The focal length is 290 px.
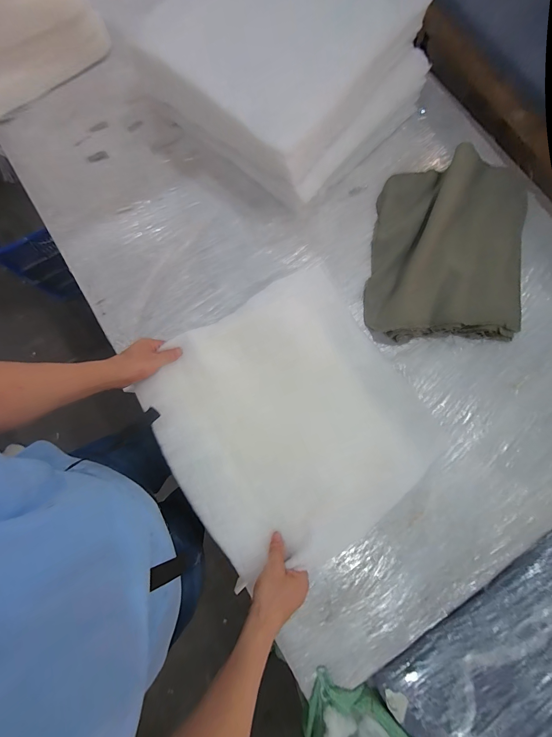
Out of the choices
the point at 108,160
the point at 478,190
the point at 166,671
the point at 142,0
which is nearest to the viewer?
the point at 478,190

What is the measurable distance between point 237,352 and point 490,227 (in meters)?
0.711

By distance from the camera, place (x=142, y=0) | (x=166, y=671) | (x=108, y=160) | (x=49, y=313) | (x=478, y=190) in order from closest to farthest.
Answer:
(x=478, y=190)
(x=108, y=160)
(x=142, y=0)
(x=166, y=671)
(x=49, y=313)

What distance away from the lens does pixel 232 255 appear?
748mm

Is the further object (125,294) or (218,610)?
(218,610)

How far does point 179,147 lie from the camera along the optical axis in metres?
0.800

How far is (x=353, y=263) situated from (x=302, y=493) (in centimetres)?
56.5

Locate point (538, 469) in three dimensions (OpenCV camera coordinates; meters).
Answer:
(0.584, 0.225, 0.640)

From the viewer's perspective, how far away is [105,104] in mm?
809

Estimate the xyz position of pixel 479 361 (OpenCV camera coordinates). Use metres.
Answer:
(0.488, -0.016, 0.689)

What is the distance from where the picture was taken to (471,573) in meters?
0.600

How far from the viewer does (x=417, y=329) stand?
25.64 inches

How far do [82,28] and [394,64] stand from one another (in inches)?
32.07

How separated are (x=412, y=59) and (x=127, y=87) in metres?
0.762

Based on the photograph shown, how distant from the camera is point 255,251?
2.447ft

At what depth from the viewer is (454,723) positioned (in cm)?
53.8

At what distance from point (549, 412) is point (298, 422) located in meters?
0.587

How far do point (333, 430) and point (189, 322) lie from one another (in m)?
0.426

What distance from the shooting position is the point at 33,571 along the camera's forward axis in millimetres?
209

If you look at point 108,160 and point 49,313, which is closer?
point 108,160

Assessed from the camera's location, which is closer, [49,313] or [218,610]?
[218,610]

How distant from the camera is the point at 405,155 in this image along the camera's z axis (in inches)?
31.49

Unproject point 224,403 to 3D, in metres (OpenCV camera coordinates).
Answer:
(-0.105, 0.072, 0.588)
